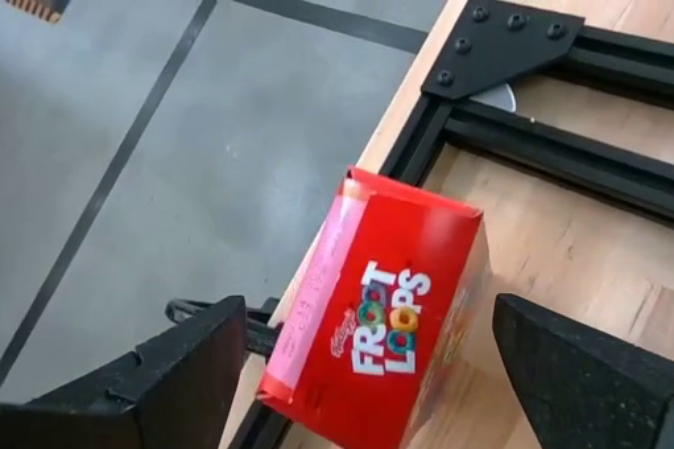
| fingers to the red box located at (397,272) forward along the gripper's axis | 1.0 centimetres. |
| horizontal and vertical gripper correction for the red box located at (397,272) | 0.7 centimetres to the right, 0.6 centimetres up. |
